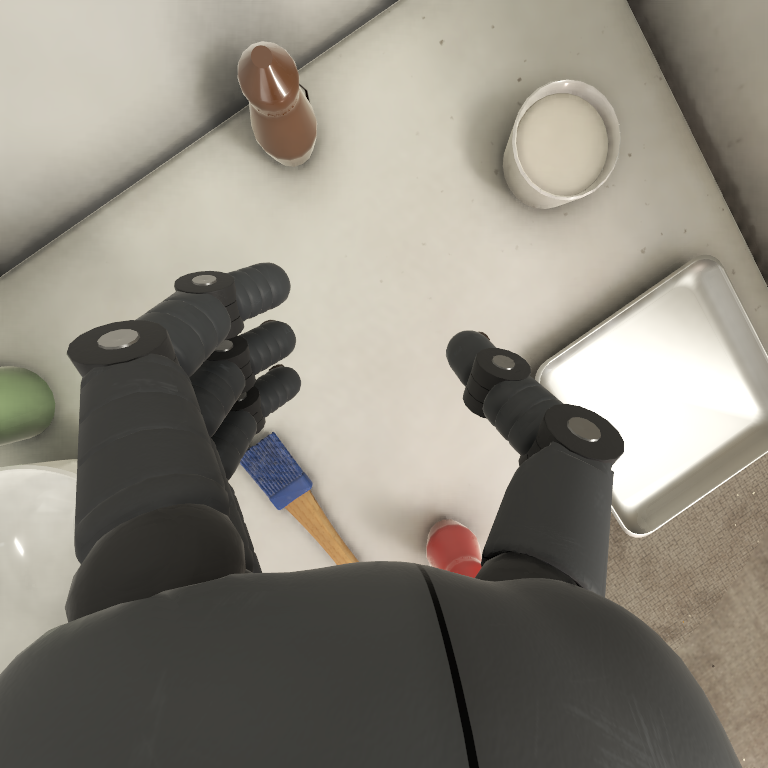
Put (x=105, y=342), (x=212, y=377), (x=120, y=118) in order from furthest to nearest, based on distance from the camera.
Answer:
(x=120, y=118), (x=212, y=377), (x=105, y=342)

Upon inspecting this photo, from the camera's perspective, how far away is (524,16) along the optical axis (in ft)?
0.839

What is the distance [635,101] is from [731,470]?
0.334 meters

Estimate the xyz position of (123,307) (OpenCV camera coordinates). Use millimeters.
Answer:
(-209, -62, 256)

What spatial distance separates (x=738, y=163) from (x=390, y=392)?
36.1 cm

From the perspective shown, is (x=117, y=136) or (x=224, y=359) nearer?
(x=224, y=359)

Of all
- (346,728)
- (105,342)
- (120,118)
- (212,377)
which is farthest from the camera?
(120,118)

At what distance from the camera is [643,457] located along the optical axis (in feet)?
0.976

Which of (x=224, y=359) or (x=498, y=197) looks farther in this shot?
(x=498, y=197)

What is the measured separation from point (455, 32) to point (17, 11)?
0.891 ft

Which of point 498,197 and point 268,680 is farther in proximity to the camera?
point 498,197

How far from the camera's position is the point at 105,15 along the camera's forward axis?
163 millimetres

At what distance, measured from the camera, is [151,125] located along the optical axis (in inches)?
8.87

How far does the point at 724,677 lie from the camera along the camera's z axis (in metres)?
1.279

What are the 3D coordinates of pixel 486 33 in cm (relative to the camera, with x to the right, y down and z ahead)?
(8.2, -28.0, 25.5)

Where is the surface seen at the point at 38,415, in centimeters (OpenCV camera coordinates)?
(-26.8, 2.4, 24.7)

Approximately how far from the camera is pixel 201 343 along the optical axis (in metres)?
0.082

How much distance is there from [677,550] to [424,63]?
5.541 feet

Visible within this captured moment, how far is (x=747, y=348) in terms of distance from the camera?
0.285m

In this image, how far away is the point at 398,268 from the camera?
0.268 meters

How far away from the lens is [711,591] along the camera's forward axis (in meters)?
1.235

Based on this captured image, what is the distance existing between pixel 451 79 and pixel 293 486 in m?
0.357

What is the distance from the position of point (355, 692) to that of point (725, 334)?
413 millimetres
